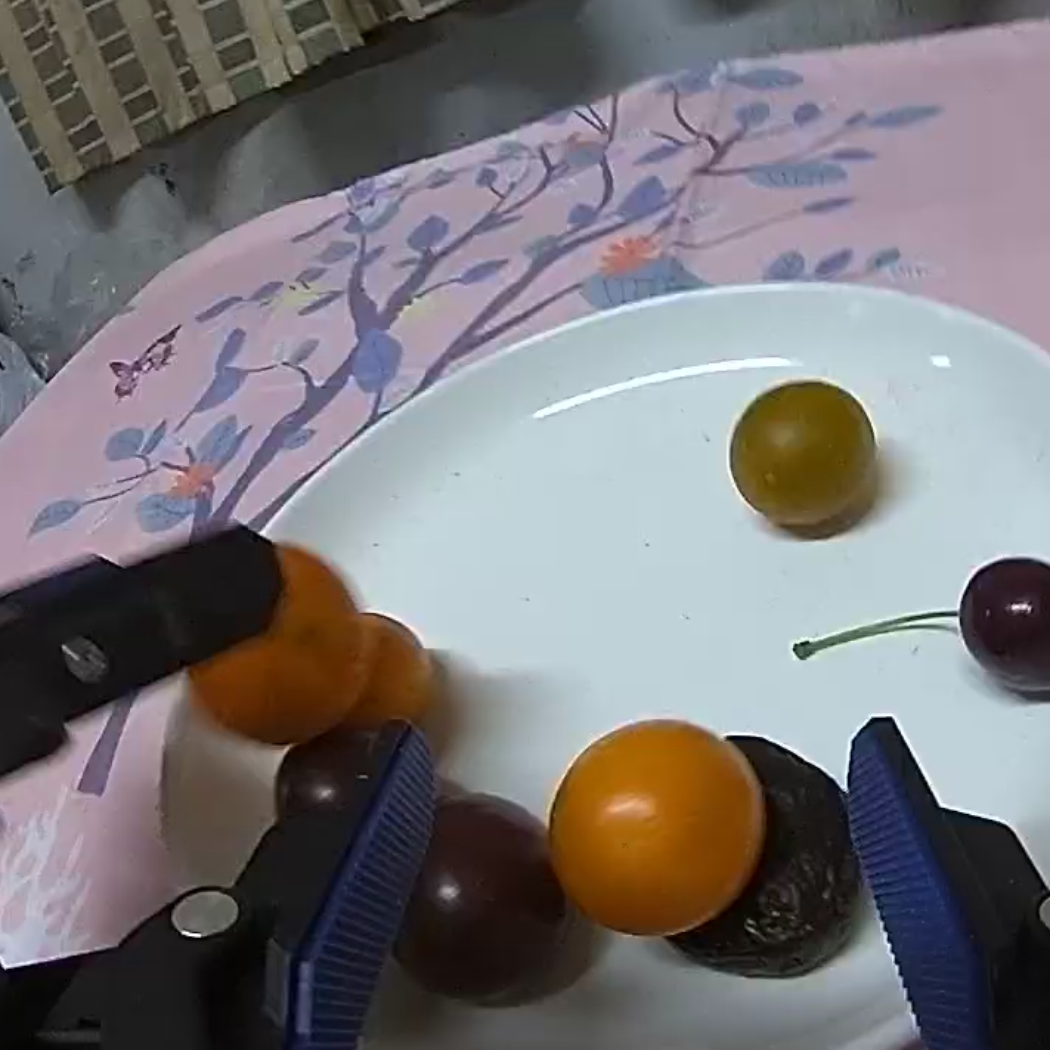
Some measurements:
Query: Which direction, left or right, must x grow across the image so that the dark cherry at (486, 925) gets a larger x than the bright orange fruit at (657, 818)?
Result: Left
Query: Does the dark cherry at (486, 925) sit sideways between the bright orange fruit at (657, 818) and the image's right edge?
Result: No
